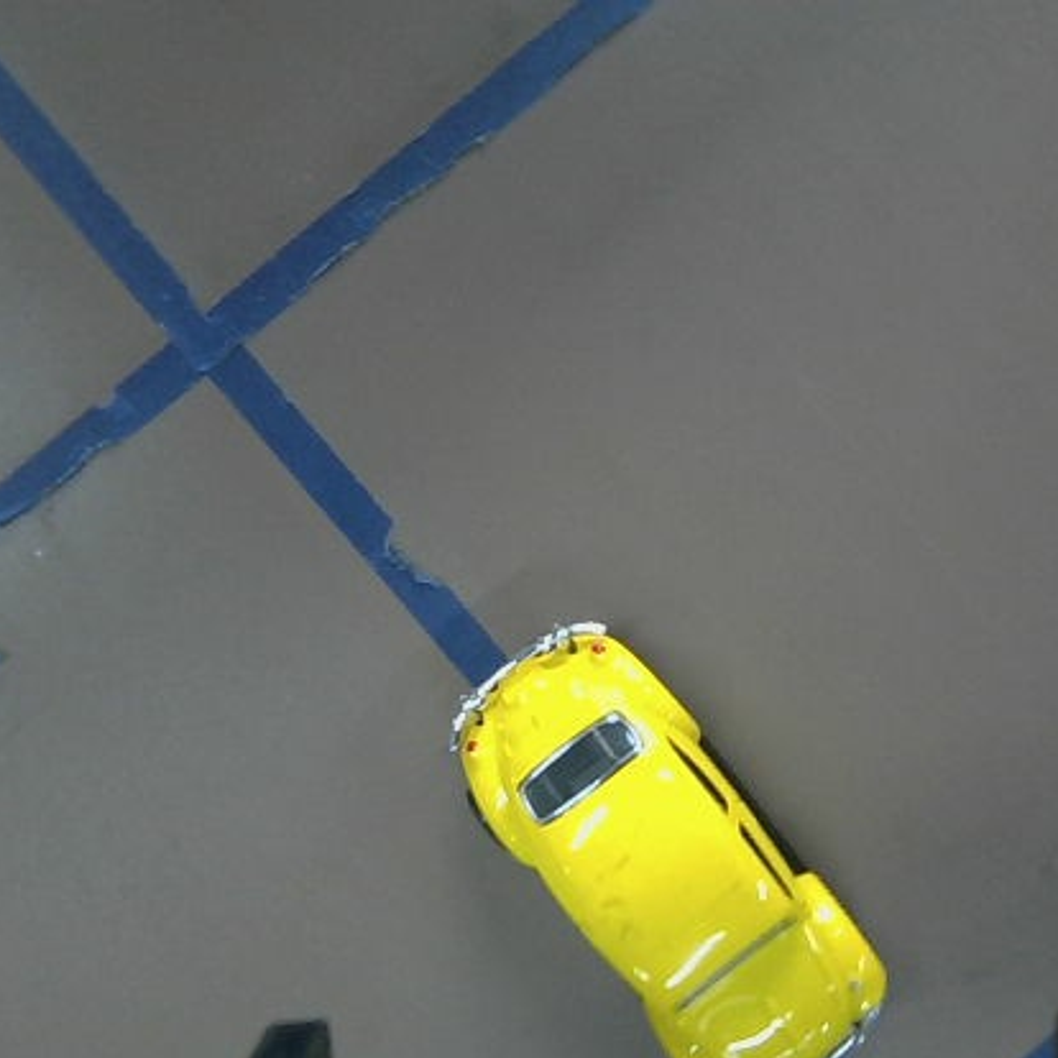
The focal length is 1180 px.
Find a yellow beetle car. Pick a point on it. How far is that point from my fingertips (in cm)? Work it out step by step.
Where the fingertips would meet: pixel (688, 1049), depth ≈ 16.0 cm
Yellow beetle car: pixel (596, 780), depth ≈ 23.2 cm
Ahead = object depth − fingertip depth = 23.2 − 16.0 = 7.2 cm
Right of the fingertips ≈ -1.3 cm
Down from the fingertips ≈ -2.6 cm
Distance = √(ahead² + right² + down²) = √(7.2² + (-1.3)² + (-2.6)²) = 7.8 cm
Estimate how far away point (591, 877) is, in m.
0.230
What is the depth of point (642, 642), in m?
0.262
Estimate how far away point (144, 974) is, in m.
0.262
